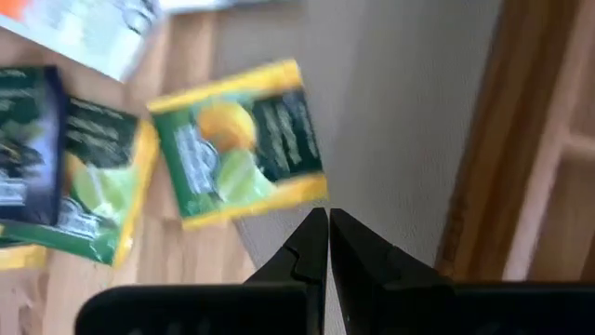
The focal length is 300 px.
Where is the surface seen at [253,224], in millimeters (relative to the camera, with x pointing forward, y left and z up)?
(153, 25, -28)

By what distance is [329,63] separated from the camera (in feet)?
0.49

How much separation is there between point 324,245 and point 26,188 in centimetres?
14.8

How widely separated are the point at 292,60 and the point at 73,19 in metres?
0.10

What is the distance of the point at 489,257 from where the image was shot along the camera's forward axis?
115 mm

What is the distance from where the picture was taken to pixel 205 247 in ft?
0.50

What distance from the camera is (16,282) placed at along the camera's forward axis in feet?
0.49

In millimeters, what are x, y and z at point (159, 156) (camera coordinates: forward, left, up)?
(149, 71, 6)

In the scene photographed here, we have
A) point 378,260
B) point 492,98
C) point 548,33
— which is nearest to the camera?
point 378,260

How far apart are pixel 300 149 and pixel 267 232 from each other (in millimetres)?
45

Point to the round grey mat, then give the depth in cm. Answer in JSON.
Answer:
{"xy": [400, 111], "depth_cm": 15.2}

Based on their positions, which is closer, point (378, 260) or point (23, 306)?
point (378, 260)

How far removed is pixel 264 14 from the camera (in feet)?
0.48

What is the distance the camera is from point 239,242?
0.15 metres

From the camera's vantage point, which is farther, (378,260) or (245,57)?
(245,57)

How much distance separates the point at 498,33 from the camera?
0.15 metres

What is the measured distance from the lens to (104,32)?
140 mm
